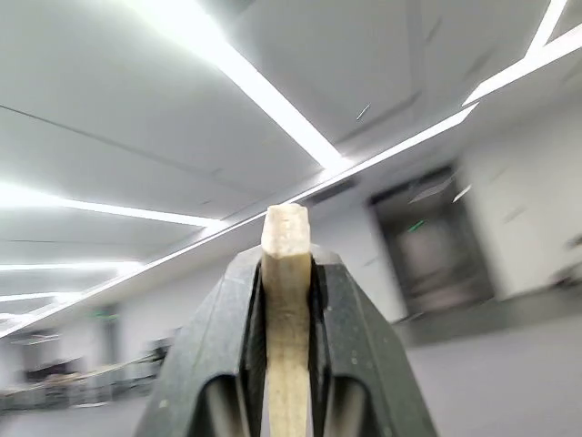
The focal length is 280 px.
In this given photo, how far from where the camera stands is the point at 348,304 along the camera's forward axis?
0.064 m

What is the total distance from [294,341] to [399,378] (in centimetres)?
3.6

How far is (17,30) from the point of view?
48.64 inches

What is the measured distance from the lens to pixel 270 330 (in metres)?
0.080

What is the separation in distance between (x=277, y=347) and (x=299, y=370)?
0.011m

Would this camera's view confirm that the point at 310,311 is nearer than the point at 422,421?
No

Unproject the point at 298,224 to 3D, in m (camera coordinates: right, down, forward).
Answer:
(0.003, -0.003, 0.082)

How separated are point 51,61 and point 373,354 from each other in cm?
209.9

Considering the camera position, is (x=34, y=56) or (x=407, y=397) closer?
(x=407, y=397)

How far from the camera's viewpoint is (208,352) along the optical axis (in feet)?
0.183

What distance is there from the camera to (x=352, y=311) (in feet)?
0.205

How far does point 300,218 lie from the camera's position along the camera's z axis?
8.5cm

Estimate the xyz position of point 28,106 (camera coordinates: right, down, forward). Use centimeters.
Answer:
(-156.5, -76.5, 162.9)

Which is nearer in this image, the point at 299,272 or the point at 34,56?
the point at 299,272

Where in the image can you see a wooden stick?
[286, 364]

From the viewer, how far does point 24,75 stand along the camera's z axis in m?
1.446

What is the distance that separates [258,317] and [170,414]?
0.027 m

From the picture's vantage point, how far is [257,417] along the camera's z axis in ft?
0.231
